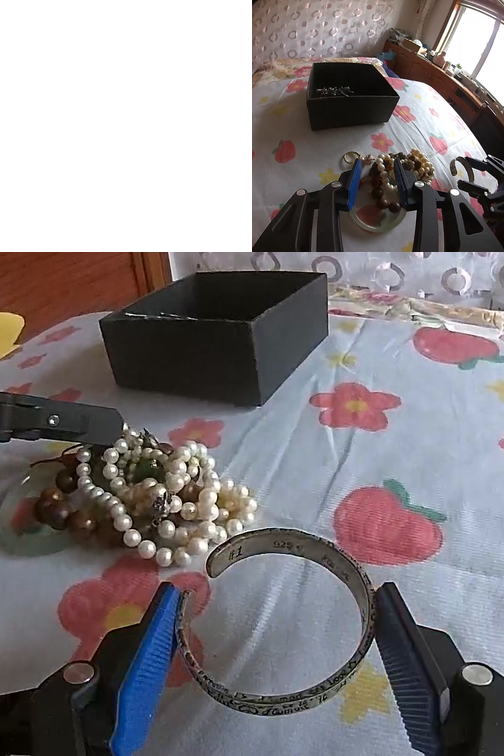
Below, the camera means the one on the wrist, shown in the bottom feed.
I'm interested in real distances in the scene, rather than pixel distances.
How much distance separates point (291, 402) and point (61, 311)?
3.388ft

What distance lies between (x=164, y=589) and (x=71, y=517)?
0.086m

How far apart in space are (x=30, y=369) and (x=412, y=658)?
429mm

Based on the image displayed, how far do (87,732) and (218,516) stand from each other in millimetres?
120

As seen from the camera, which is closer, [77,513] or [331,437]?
[77,513]

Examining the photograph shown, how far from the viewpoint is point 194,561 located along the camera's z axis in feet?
0.568

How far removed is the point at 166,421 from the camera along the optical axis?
0.842 ft

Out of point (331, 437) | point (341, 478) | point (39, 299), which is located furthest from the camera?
point (39, 299)

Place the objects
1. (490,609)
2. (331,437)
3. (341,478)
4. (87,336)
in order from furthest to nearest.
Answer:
(87,336)
(331,437)
(341,478)
(490,609)

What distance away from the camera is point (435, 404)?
24.0cm

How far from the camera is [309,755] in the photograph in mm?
111

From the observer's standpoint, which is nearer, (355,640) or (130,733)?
(130,733)

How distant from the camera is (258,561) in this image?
17.0cm

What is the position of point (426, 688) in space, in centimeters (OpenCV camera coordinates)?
(3.4, 3.7, 7.2)

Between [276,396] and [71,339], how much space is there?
0.296 metres

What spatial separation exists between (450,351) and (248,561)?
0.251 meters

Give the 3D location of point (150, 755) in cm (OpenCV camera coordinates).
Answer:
(-3.4, 8.2, 11.6)

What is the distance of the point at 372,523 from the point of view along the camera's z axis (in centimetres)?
17.6

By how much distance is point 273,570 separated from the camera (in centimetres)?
16.5

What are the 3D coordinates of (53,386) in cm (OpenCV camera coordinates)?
(-17.5, -10.0, 32.7)

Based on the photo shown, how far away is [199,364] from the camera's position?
0.817 ft

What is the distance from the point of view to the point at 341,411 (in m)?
0.244

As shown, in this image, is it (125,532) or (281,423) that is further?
(281,423)
